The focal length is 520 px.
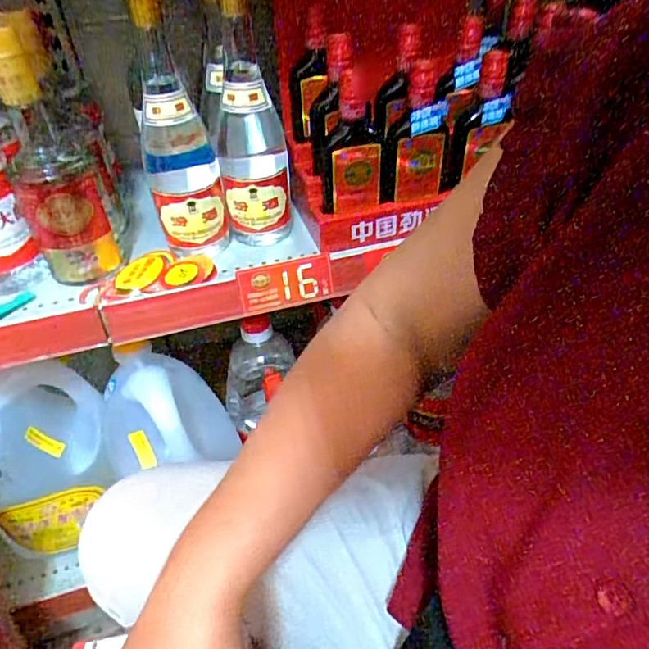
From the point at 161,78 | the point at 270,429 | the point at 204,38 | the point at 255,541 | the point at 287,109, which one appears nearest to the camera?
the point at 255,541

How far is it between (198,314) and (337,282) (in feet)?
0.490

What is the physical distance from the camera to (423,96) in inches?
20.83

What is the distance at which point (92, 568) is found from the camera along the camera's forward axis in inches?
17.31

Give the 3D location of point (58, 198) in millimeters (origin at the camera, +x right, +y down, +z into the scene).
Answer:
(-251, -119, 491)

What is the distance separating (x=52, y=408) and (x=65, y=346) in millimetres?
162

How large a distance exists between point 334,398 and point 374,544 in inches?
5.71

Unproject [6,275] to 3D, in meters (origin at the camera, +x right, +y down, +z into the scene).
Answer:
(-0.334, -0.051, 0.545)

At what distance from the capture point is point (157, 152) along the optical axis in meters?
0.577

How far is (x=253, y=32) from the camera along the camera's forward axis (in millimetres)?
590

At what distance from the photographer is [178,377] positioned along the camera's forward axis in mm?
636

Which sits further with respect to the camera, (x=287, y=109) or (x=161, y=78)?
(x=287, y=109)

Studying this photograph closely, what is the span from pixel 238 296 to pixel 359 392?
0.223 m

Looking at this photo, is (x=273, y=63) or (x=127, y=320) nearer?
(x=127, y=320)

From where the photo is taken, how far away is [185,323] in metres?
0.529

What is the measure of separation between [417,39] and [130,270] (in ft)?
1.255

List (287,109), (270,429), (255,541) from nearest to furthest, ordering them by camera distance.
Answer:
(255,541) < (270,429) < (287,109)

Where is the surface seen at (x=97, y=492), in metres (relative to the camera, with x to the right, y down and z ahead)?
(-0.287, 0.213, 0.657)

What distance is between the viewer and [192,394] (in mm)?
641

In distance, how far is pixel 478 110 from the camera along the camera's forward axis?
21.21 inches

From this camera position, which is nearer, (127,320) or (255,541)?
(255,541)

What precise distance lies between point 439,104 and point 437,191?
0.092 m

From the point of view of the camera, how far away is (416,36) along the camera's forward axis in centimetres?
52.3
